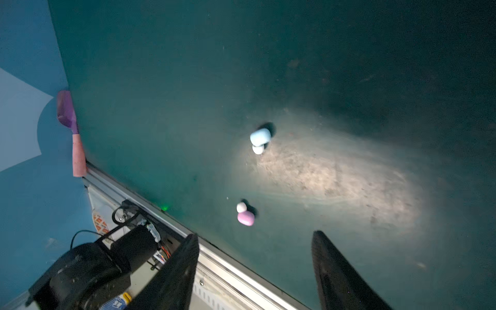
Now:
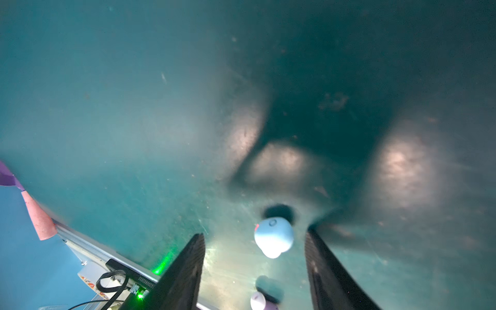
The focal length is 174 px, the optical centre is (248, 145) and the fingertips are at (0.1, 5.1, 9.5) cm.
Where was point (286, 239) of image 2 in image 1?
[266, 136]
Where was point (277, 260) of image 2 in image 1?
[259, 168]
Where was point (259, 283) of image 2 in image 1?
[245, 194]
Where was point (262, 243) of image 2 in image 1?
[252, 146]
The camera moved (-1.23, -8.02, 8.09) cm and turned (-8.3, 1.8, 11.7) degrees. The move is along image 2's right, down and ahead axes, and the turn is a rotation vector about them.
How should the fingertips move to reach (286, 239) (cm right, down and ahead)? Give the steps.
In image 1: (266, 136)
Lens distortion: small
Without the rotation = (266, 136) rotated by (8.3, -1.8, -11.7) degrees = (256, 108)
Parallax in y = 108 - 239 = -131 px
Pixels from centre = 108 - 145 = -37 px
Depth = (focal length * move down - pixels from centre * move ahead) / parallax = (174 * (-8.02) - (-37) * 8.09) / (-131) = (-1395.48 - (-299.33)) / (-131) = -1096.15 / (-131) = 8.4 cm
Right of the camera ~ 1.9 cm
Down from the camera ~ 4.2 cm
From the fingertips = (right, down, depth) - fingertips = (1.9, 4.2, 8.4) - (0.1, 5.1, 9.5) = (1.8, -0.9, -1.1) cm
Between the fingers? maybe
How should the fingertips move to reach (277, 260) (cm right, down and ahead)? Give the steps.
In image 1: (259, 168)
Lens distortion: small
Without the rotation = (259, 168) rotated by (8.3, -1.8, -11.7) degrees = (255, 141)
Parallax in y = 141 - 260 = -119 px
Pixels from centre = 141 - 145 = -4 px
Depth = (focal length * move down - pixels from centre * move ahead) / parallax = (174 * (-8.02) - (-4) * 8.09) / (-119) = (-1395.48 - (-32.36)) / (-119) = -1363.12 / (-119) = 11.5 cm
Right of the camera ~ 1.9 cm
Down from the camera ~ 7.1 cm
From the fingertips = (right, down, depth) - fingertips = (1.9, 7.1, 11.5) - (0.1, 5.1, 9.5) = (1.8, 2.0, 2.0) cm
Between the fingers? no
